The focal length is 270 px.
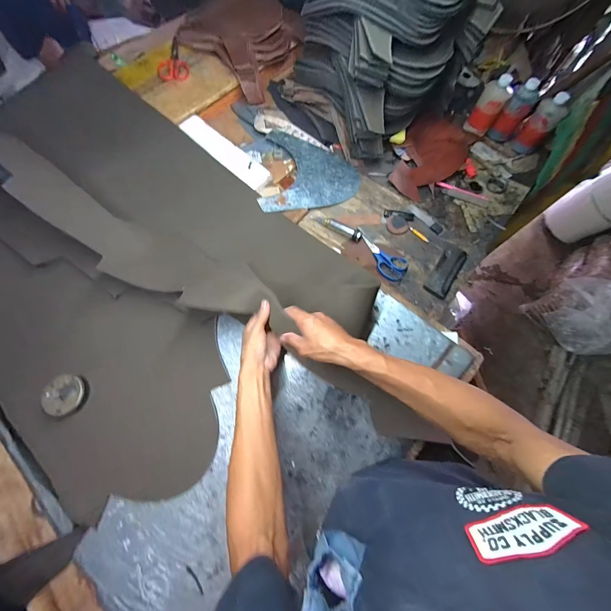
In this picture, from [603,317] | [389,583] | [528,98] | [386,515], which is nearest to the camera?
[389,583]

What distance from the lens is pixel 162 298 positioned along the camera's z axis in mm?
645

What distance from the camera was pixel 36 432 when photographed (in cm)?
51.7

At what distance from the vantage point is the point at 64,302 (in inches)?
23.62

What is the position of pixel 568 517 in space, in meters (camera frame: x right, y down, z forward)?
(0.206, 0.166, 0.214)

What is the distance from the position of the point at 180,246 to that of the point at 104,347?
27.8cm

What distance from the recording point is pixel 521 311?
1488 millimetres

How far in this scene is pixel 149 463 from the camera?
21.64 inches

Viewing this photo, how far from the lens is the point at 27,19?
123.3 cm

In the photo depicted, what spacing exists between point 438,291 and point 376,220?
0.252m

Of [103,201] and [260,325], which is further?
[103,201]

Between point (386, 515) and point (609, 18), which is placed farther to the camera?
point (609, 18)

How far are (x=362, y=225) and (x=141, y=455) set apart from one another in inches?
28.66

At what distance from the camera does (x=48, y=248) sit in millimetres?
612

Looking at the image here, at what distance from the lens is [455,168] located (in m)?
0.799

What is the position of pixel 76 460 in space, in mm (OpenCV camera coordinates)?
(-429, 291, 513)

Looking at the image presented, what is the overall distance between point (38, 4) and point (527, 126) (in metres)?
2.062

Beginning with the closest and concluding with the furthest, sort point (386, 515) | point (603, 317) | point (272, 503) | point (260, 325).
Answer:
point (386, 515)
point (272, 503)
point (260, 325)
point (603, 317)

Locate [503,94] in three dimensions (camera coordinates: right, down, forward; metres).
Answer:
(0.543, -0.580, 0.753)

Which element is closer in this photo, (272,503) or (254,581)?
(254,581)

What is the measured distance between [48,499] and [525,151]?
1.427m

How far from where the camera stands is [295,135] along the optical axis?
82.6 cm

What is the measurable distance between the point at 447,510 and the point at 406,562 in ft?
0.218
